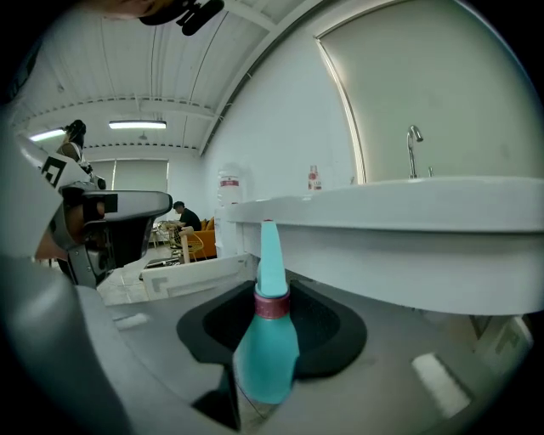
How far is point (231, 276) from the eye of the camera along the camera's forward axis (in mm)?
332

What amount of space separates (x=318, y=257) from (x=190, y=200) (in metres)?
4.047

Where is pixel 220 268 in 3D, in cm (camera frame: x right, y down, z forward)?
(-13.9, 13.7, 31.2)

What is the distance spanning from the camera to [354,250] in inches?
5.87

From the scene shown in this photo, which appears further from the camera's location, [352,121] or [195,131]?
[195,131]

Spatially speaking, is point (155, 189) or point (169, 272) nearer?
point (169, 272)

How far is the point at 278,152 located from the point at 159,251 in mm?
3764

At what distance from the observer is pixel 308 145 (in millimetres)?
717

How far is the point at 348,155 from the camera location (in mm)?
543

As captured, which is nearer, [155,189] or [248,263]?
[248,263]

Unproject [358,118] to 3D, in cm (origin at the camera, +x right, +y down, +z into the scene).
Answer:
(52.7, -61.2, 59.0)

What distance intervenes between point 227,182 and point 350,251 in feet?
4.361

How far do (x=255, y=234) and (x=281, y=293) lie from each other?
0.250 metres

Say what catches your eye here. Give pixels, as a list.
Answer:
- turquoise bottle (266, 341)

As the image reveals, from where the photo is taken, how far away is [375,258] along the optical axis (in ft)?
0.422

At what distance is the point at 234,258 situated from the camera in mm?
335

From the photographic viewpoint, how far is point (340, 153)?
1.881 feet

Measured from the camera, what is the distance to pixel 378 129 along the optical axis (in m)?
0.513
